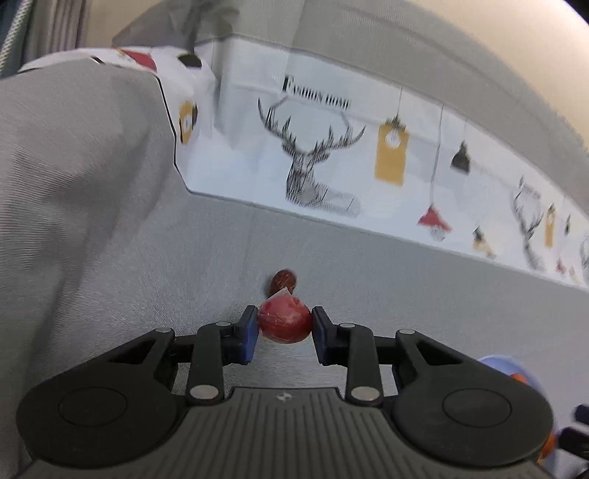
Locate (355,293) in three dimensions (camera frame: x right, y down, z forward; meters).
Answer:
(0.073, 0.050, 0.288)

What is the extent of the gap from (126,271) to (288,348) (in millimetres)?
159

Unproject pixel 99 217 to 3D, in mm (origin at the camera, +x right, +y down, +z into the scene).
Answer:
(-152, -23, 183)

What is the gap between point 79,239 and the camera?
157 mm

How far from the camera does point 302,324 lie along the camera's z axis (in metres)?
0.139

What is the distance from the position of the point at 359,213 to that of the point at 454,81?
1.254ft

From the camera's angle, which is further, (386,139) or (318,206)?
(386,139)

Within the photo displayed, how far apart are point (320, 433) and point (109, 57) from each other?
37.5 cm

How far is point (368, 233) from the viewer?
389 mm

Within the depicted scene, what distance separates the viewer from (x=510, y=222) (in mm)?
510

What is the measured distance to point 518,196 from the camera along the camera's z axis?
507 mm

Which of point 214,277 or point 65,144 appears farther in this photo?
point 214,277

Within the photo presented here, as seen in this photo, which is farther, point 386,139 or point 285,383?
point 386,139

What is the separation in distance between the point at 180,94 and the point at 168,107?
0.128ft

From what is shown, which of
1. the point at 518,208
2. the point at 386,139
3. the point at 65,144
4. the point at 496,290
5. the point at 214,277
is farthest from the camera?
the point at 518,208

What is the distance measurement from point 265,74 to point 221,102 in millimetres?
90

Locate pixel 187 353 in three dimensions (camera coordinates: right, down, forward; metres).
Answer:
(-0.037, 0.039, 0.090)

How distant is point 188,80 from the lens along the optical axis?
31.9 cm

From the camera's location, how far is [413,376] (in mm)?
68

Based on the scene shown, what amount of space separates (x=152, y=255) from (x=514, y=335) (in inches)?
19.48

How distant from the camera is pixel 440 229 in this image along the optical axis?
0.450m

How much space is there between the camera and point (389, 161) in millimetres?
456

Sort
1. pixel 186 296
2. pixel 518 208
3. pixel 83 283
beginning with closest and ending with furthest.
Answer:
pixel 83 283
pixel 186 296
pixel 518 208
